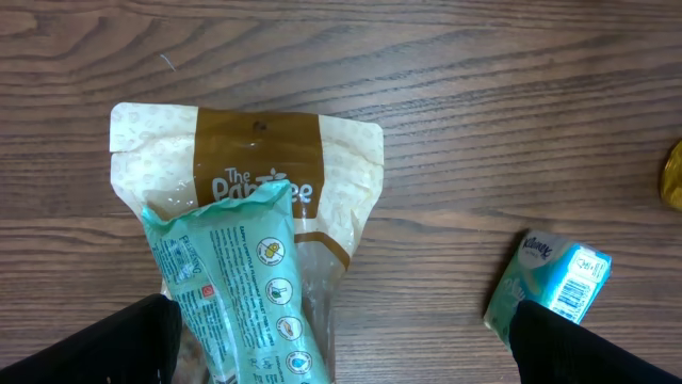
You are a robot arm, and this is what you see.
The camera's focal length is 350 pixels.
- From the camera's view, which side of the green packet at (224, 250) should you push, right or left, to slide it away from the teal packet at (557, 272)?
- right
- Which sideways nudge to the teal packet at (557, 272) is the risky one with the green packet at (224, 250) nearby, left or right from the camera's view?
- left
